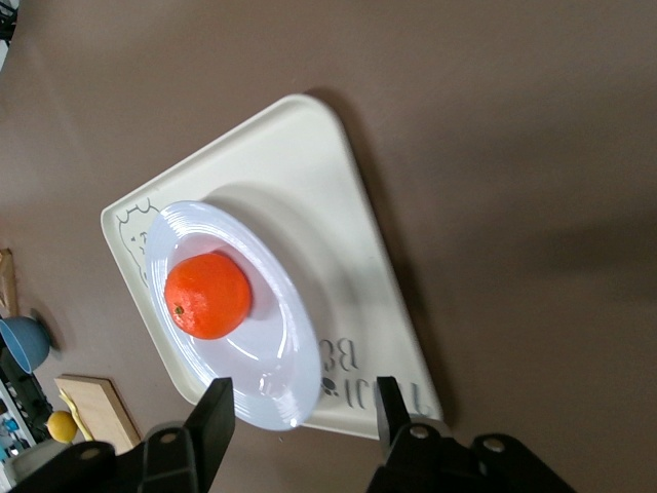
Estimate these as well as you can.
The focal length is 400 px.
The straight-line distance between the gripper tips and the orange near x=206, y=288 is 184 mm.
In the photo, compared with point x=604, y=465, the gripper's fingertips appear higher.
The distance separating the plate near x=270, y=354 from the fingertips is 227 mm.
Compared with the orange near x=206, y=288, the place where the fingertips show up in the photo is lower.
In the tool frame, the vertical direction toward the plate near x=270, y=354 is down.
